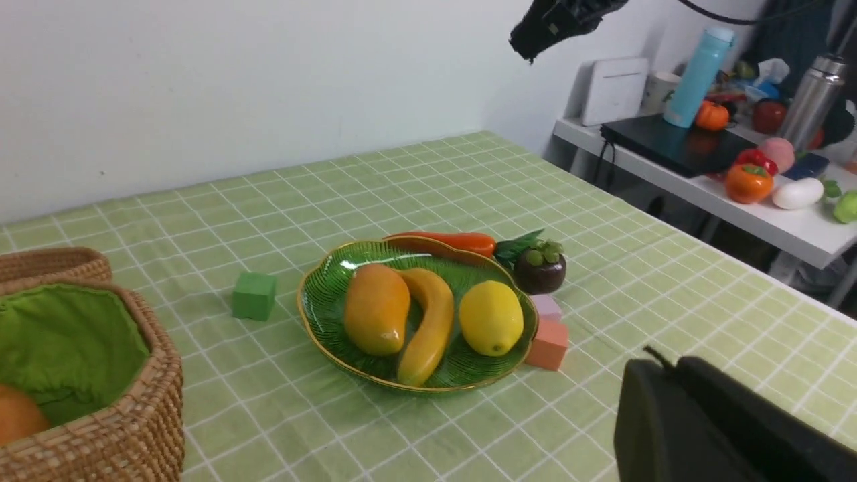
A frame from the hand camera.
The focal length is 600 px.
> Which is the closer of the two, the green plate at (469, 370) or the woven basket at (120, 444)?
the woven basket
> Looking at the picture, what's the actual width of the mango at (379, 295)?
6.1 centimetres
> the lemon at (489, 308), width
6.2 centimetres
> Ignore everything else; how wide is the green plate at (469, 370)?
23.8 centimetres
